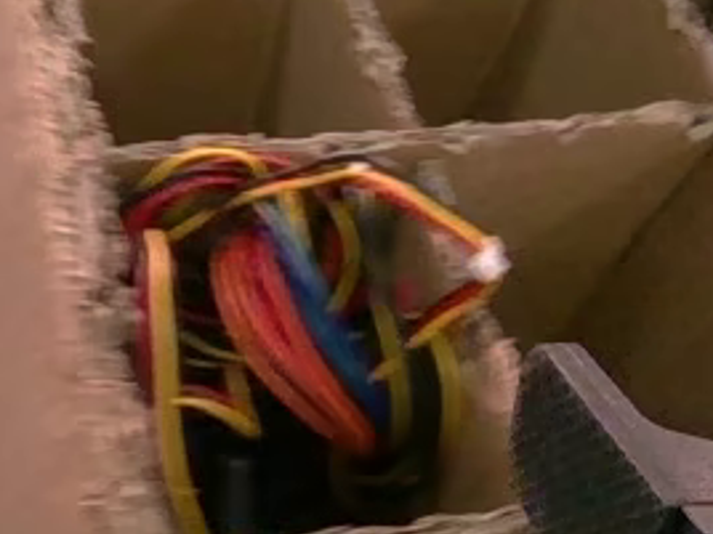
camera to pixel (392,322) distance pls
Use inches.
10.8 inches.
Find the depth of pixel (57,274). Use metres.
0.233 metres.
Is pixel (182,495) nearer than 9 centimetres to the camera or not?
No.
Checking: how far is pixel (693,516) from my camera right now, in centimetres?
11.9 centimetres.
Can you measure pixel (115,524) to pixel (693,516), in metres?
0.118 metres.
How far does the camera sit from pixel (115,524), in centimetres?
20.8 centimetres.
